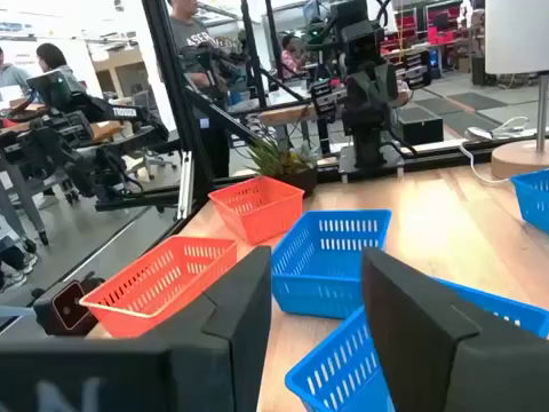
whats closer to the camera the spot at pixel (333, 84) or the spot at pixel (363, 380)
the spot at pixel (363, 380)
Depth estimate for the spot at pixel (204, 285), please.
40.1 centimeters
For my depth test, please say which of the spot at pixel (368, 263) and the spot at pixel (444, 325) is the farther object.
the spot at pixel (368, 263)
Of the two, the spot at pixel (353, 68) and the spot at pixel (175, 55), which one is farther back?
the spot at pixel (175, 55)
need distance the spot at pixel (175, 55) to the spot at pixel (363, 380)
67.2 centimeters
Judging from the image, how far is the spot at pixel (333, 84) from the spot at pixel (353, 68)?
3.9 centimeters
what's the real distance the spot at pixel (204, 285) to the spot at pixel (444, 325)
36.0 centimeters
